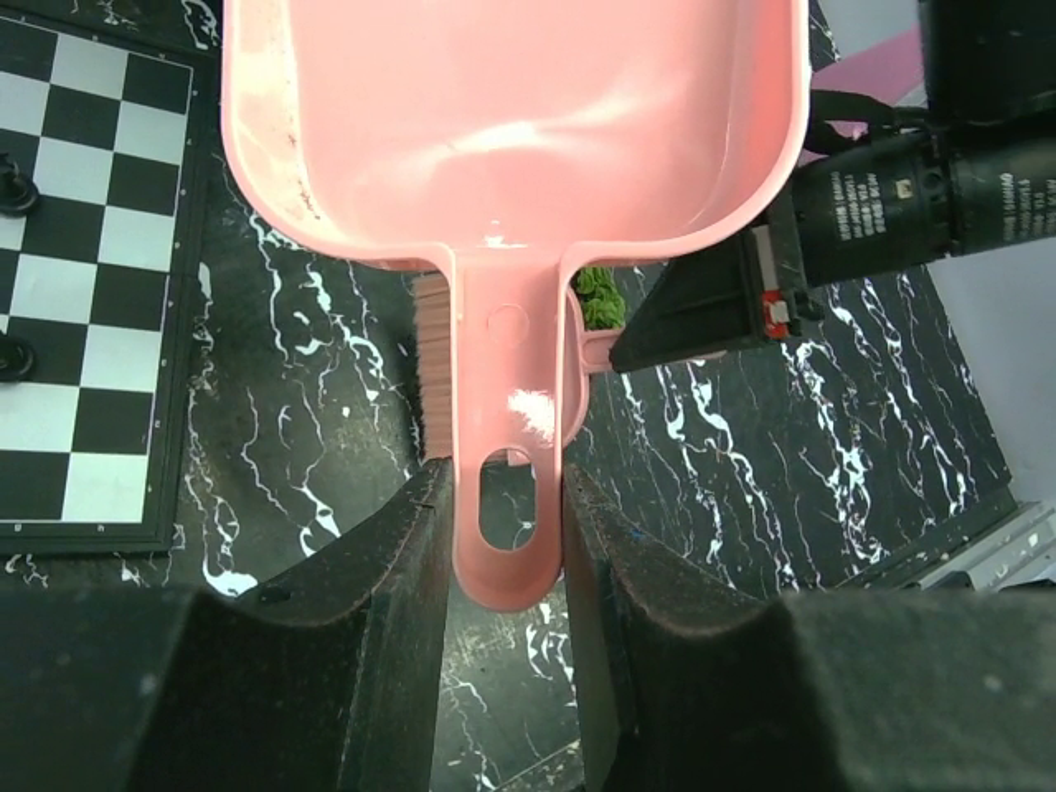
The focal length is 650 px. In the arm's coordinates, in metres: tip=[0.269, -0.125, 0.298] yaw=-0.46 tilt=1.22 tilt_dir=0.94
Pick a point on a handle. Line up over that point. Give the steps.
Handle: pixel (507, 304)
Spot straight below the gripper: (507, 480)
Error right in the image ≈ -0.008 m
Error up in the image ≈ 0.035 m
Image right, in the arm's axes = (cos(yaw), sin(yaw)) = (cos(-0.46), sin(-0.46)) = (0.896, -0.444)
Image up, in the arm's axes = (-sin(yaw), cos(yaw)) = (0.444, 0.896)
Move = error right · image right + error up · image up = -0.008 · (0.896, -0.444) + 0.035 · (0.444, 0.896) = (0.008, 0.035) m
Goal = tip + move = (0.269, -0.125) + (0.008, 0.035) = (0.277, -0.090) m
Distance to move = √(0.008² + 0.035²) = 0.036 m
Lined up before moving (within 0.02 m)? 0.036 ≥ 0.02, so no
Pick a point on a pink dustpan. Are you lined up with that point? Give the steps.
Pink dustpan: pixel (504, 147)
Spot straight below the gripper: (507, 480)
Error right in the image ≈ -0.006 m
Error up in the image ≈ 0.083 m
Image right, in the arm's axes = (cos(yaw), sin(yaw)) = (cos(-0.46), sin(-0.46)) = (0.896, -0.444)
Image up, in the arm's axes = (-sin(yaw), cos(yaw)) = (0.444, 0.896)
Move = error right · image right + error up · image up = -0.006 · (0.896, -0.444) + 0.083 · (0.444, 0.896) = (0.031, 0.077) m
Goal = tip + move = (0.269, -0.125) + (0.031, 0.077) = (0.300, -0.048) m
Distance to move = √(0.031² + 0.077²) = 0.083 m
Lined up (within 0.02 m)? 0.083 ≥ 0.02, so no
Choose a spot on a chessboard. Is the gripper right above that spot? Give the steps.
Chessboard: pixel (101, 114)
Spot straight below the gripper: (507, 480)
Error right in the image ≈ -0.150 m
Error up in the image ≈ 0.245 m
Image right, in the arm's axes = (cos(yaw), sin(yaw)) = (cos(-0.46), sin(-0.46)) = (0.896, -0.444)
Image up, in the arm's axes = (-sin(yaw), cos(yaw)) = (0.444, 0.896)
Move = error right · image right + error up · image up = -0.150 · (0.896, -0.444) + 0.245 · (0.444, 0.896) = (-0.026, 0.286) m
Goal = tip + move = (0.269, -0.125) + (-0.026, 0.286) = (0.243, 0.161) m
Distance to move = √((-0.026)² + 0.286²) = 0.287 m
Lined up (within 0.02 m)? 0.287 ≥ 0.02, so no
